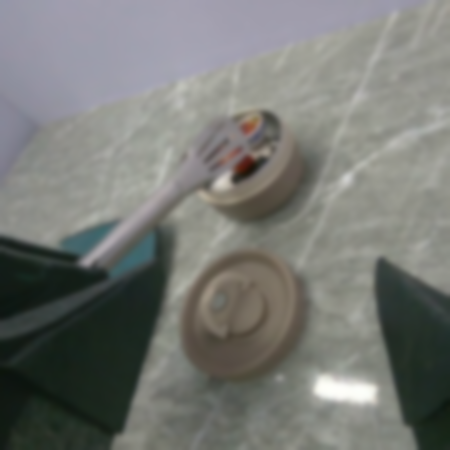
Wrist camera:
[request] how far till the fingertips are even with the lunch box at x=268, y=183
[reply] ~16.8 cm.
